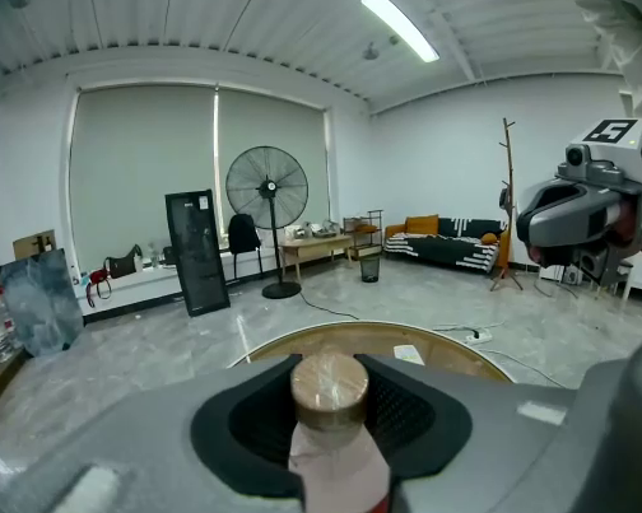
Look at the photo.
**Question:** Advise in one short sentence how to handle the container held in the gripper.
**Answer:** Grip it firmly but gently and keep it upright so that it neither slips nor gets crushed.

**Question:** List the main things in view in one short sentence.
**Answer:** In view are a gripper holding a capped container, a standing fan, a sofa, a wooden desk, a coat stand, a bin, and window blinds.

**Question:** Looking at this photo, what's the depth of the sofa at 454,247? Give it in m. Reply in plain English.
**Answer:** The image puts the sofa at 454,247 at a depth of 2.11 metres.

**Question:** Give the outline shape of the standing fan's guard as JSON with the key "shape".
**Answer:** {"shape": "circle"}

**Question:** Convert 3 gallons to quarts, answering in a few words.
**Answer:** 12 quarts

